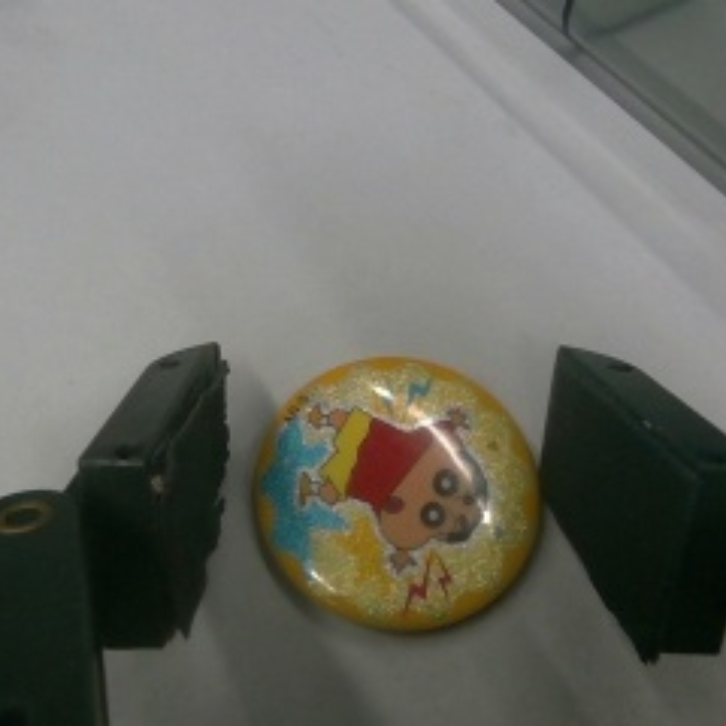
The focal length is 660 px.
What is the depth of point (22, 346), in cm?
11.9
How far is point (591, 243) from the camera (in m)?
0.132
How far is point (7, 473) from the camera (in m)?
0.108
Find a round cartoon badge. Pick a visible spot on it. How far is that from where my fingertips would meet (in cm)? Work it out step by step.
Where the fingertips would meet: pixel (371, 400), depth ~ 11.2 cm
Round cartoon badge: pixel (397, 479), depth ~ 10.2 cm
Forward = object depth - fingertip depth = 10.2 - 11.2 = -1.0 cm
Right of the fingertips ~ 0.3 cm
Down from the fingertips ~ 1.2 cm
Total distance = sqrt(forward**2 + right**2 + down**2) = sqrt((-1.0)**2 + 0.3**2 + 1.2**2) = 1.6 cm
